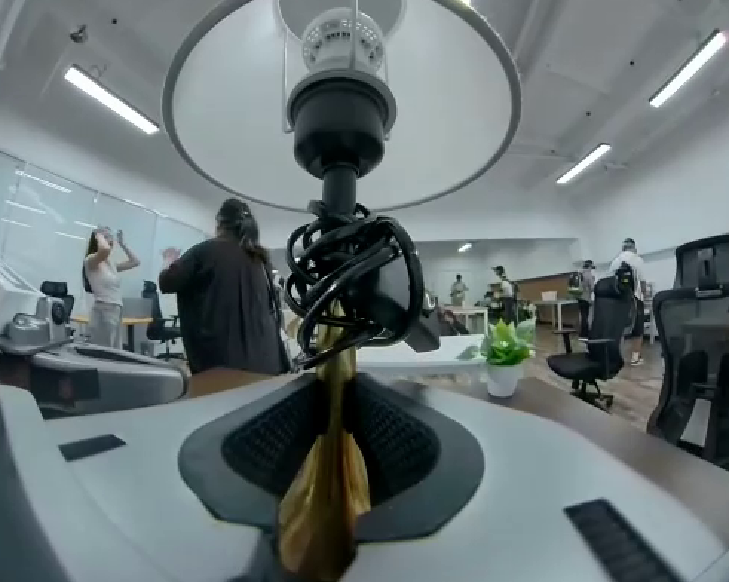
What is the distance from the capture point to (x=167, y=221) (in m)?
2.756

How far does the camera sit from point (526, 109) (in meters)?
2.073

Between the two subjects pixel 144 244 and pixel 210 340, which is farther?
pixel 144 244

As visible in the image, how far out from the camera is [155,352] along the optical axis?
95.82 inches

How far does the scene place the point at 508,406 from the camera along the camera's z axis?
52.2 centimetres

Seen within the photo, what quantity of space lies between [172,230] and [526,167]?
6.368m

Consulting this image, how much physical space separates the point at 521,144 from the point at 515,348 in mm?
3993

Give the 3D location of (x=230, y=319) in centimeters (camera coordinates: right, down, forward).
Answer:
(-62.1, 14.9, 95.3)

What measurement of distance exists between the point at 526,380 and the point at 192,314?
1.354 meters

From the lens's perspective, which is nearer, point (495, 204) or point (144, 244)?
point (144, 244)

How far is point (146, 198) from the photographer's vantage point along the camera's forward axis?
2323mm

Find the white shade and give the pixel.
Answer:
[229,104]

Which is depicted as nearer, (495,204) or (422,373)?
(422,373)

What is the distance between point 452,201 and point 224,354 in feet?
14.341

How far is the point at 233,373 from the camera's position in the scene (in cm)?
77.1

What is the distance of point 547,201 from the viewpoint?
12.215 feet

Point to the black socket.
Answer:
(337,121)

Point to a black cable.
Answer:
(351, 270)

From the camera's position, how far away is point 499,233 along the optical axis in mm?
3941

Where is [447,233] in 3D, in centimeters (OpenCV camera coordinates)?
(158.8, -105.3, 405.4)
